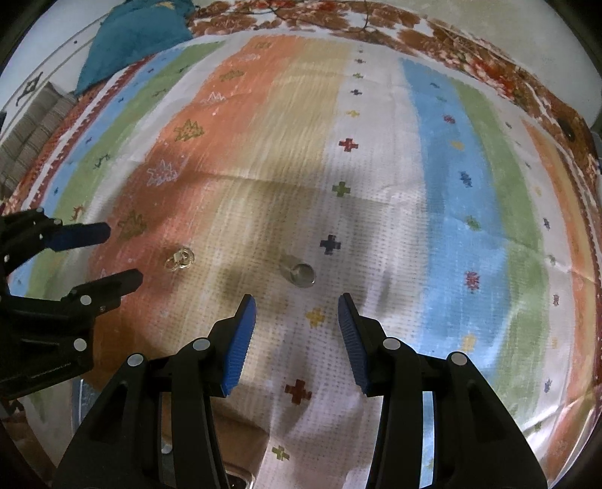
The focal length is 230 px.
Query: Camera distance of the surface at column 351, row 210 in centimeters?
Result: 19.3 centimetres.
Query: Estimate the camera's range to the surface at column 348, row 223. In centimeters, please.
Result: 18.9 centimetres.
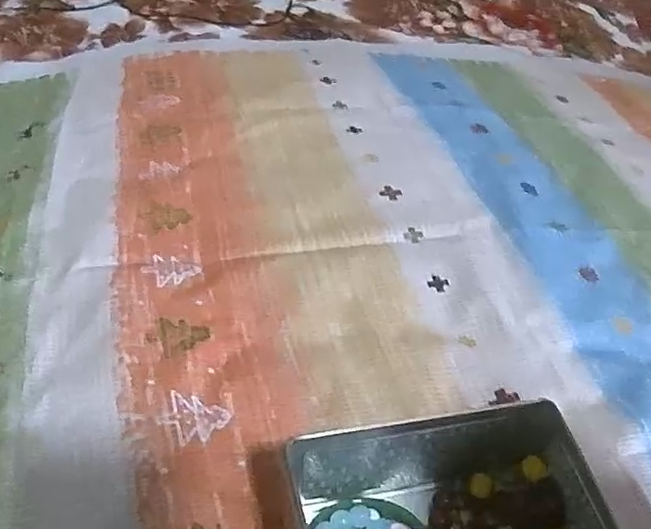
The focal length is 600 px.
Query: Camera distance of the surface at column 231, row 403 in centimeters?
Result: 34.1 centimetres.
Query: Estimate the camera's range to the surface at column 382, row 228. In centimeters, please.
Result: 48.7 centimetres.
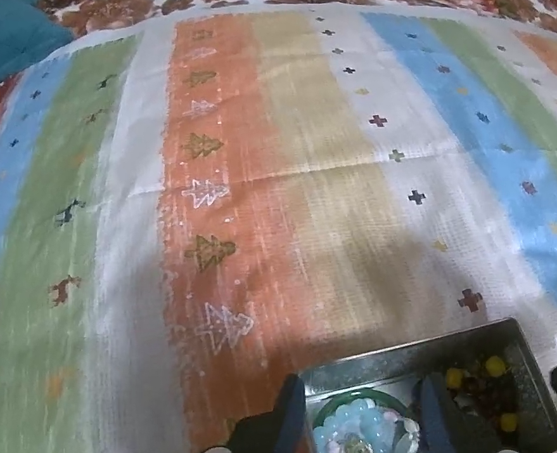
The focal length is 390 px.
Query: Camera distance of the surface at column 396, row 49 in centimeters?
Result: 53.4 centimetres.
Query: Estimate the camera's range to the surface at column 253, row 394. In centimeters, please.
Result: 23.9 centimetres.
